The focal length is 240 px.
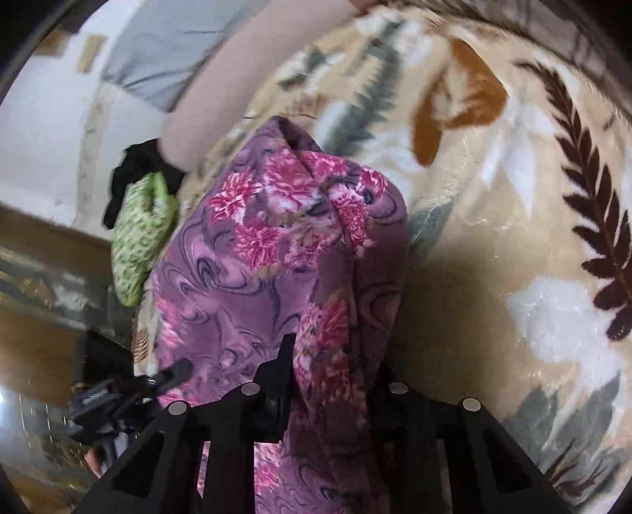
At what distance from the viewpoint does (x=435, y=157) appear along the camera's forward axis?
124 millimetres

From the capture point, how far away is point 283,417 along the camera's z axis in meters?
0.068

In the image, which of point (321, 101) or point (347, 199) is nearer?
point (347, 199)

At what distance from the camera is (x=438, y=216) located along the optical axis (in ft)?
0.378

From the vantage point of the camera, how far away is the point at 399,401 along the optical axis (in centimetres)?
6.9

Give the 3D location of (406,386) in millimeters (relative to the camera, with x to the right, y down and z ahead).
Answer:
(31, 37, 76)

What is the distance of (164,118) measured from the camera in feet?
1.948

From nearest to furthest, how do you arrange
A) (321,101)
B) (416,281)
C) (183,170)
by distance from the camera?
1. (416,281)
2. (321,101)
3. (183,170)

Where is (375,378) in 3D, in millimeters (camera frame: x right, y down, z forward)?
(21, 36, 83)

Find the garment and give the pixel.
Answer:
(277, 253)

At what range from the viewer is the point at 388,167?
0.509 feet

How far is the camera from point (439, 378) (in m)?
0.095

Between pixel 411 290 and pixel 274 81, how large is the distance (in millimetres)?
472

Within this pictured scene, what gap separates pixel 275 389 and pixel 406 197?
0.416 feet

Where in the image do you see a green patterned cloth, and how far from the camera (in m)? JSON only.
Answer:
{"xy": [138, 245], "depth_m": 0.583}

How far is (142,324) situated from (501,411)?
2.914ft

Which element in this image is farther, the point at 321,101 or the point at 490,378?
the point at 321,101

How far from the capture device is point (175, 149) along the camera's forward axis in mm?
503

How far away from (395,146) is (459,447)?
0.599 feet
